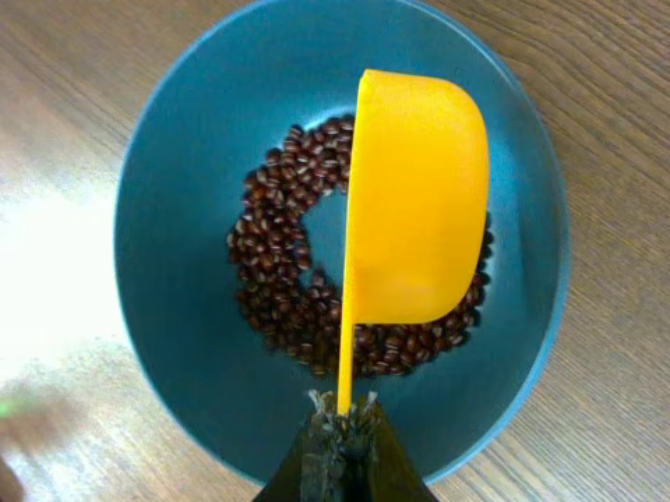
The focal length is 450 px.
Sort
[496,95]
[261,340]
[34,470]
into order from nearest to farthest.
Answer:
1. [496,95]
2. [261,340]
3. [34,470]

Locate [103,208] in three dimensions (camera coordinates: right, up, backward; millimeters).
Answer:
(-166, 31, -332)

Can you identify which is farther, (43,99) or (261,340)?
(43,99)

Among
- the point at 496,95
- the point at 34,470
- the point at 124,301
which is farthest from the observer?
the point at 34,470

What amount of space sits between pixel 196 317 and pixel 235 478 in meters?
0.146

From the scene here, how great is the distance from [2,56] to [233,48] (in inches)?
12.69

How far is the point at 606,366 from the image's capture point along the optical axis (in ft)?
0.657

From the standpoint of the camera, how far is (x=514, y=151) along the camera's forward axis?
0.136 m

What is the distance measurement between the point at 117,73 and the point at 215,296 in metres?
0.206

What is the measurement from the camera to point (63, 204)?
350 millimetres

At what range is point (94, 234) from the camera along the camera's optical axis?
1.104 feet

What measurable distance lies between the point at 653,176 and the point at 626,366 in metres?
0.085

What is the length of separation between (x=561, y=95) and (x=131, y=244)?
202mm

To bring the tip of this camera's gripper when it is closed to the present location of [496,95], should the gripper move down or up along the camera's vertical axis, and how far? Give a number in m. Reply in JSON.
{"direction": "up", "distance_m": 0.079}

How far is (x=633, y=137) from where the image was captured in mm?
194

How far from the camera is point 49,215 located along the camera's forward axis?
14.07 inches

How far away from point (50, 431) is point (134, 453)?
91mm

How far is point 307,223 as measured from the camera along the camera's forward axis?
0.218 m

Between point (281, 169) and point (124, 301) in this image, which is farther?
point (281, 169)

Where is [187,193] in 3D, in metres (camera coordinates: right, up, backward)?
(-0.065, 0.026, -0.204)

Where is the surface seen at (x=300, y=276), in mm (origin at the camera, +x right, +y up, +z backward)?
(-16, -12, -218)

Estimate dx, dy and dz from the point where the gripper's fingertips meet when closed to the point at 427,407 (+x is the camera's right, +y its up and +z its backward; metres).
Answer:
(0.032, -0.025, -0.077)

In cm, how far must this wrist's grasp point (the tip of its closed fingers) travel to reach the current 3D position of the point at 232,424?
10.0

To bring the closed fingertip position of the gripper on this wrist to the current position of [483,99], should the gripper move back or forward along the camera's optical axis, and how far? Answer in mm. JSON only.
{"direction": "forward", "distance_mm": 39}

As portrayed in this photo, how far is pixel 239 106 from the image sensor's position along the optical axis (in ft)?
0.636

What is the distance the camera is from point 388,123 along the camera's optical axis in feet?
0.332

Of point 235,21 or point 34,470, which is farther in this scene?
point 34,470
